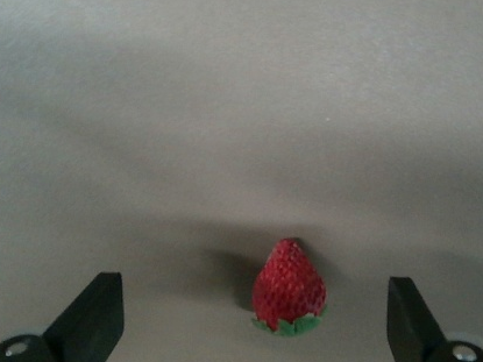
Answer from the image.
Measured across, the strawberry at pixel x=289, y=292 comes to 2.8 cm.
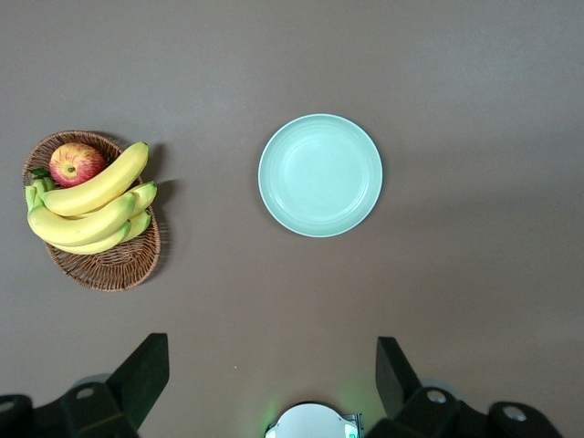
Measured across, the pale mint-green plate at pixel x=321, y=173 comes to 19.9 cm.
